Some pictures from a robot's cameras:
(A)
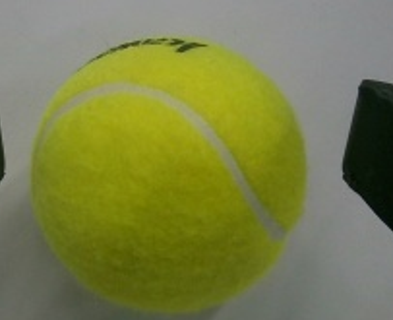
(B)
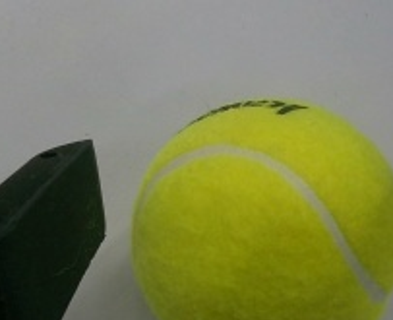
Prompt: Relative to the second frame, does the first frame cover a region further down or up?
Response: Down

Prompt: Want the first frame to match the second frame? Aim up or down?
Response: Up

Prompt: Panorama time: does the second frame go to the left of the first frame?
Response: Yes

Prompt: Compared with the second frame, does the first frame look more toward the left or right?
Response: Right

